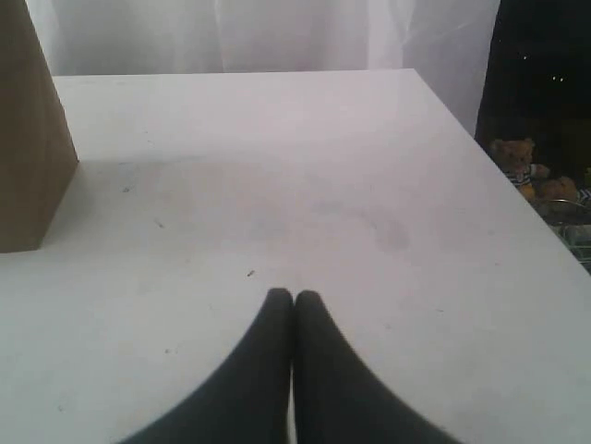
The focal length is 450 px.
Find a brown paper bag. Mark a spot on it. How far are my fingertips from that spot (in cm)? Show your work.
Where the fingertips would meet: pixel (292, 323), depth: about 12.0 cm
Brown paper bag: pixel (38, 154), depth: about 38.4 cm
Ahead = object depth - fingertip depth = 38.4 - 12.0 = 26.4 cm
Right of the fingertips: about -21.4 cm
Down from the fingertips: about -7.2 cm
Total distance = sqrt(ahead^2 + right^2 + down^2) = sqrt(26.4^2 + (-21.4)^2 + (-7.2)^2) = 34.7 cm
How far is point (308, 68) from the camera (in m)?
0.779
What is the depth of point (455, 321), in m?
0.319
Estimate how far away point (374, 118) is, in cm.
58.1
